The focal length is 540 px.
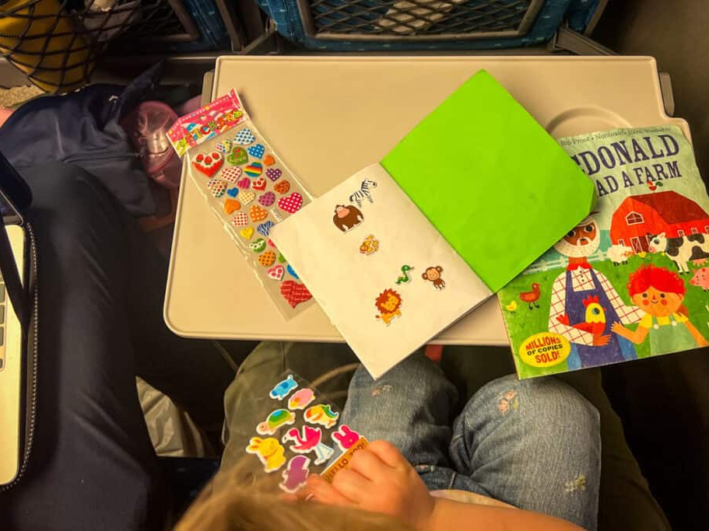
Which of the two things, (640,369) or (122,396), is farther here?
(640,369)

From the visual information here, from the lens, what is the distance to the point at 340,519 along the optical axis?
1.29 ft

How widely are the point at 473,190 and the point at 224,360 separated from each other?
22.5 inches

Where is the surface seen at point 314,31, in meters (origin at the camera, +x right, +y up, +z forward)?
(-0.06, 0.35, 0.80)

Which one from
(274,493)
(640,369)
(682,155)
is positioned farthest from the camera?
(640,369)

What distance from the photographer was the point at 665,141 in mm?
606

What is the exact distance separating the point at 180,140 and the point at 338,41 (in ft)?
1.06

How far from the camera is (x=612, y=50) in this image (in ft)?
3.02

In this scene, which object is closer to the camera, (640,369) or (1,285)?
(1,285)

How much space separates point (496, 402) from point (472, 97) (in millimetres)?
363

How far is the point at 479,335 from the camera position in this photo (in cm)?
56

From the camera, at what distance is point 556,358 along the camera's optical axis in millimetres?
533

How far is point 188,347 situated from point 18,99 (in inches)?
32.0

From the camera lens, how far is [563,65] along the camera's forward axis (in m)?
0.65

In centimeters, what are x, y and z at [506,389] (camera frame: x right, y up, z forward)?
(19, -15, 65)

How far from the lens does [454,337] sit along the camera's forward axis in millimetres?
560

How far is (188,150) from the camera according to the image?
2.10 ft

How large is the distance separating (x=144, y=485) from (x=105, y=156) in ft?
1.87

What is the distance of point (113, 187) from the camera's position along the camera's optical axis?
36.4 inches

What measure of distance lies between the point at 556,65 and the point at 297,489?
0.56 m

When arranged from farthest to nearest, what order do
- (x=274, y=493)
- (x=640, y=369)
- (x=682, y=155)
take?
(x=640, y=369), (x=682, y=155), (x=274, y=493)

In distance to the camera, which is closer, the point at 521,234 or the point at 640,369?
the point at 521,234

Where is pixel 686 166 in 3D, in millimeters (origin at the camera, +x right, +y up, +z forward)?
(366, 109, 592)
